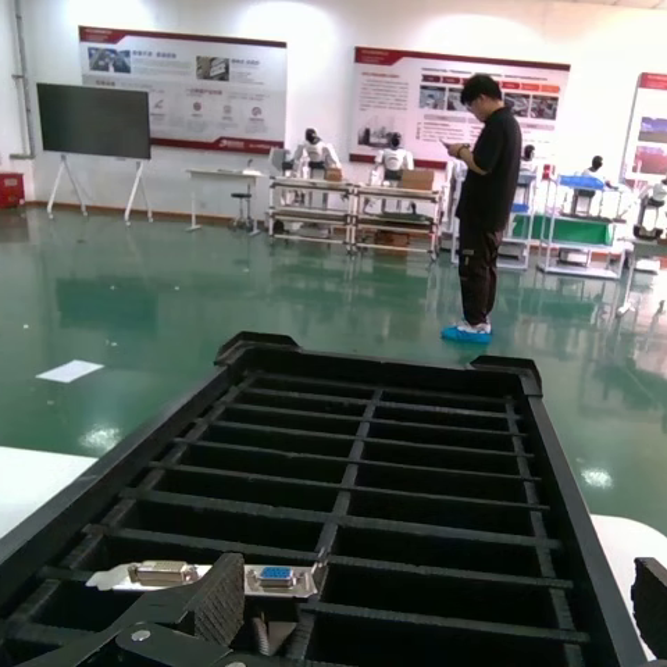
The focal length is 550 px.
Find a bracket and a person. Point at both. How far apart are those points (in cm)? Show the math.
Bracket: pixel (285, 580), depth ≈ 30.4 cm
Person: pixel (485, 196), depth ≈ 297.7 cm
Gap across the image ≈ 103.4 cm
Depth gap = 297.7 - 30.4 = 267.3 cm
Total distance = √(gap across the image² + depth gap²) = √(103.4² + 267.3²) = 286.6 cm
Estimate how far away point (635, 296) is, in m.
5.555
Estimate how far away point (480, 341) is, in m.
3.641
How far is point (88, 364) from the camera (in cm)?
272.2
